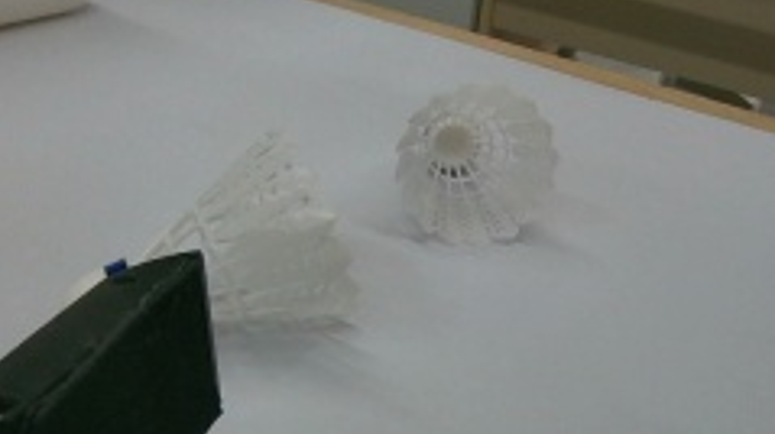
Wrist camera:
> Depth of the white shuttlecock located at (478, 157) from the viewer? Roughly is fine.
0.28 meters.
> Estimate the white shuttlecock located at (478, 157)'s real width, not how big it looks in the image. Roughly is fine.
0.06 meters.
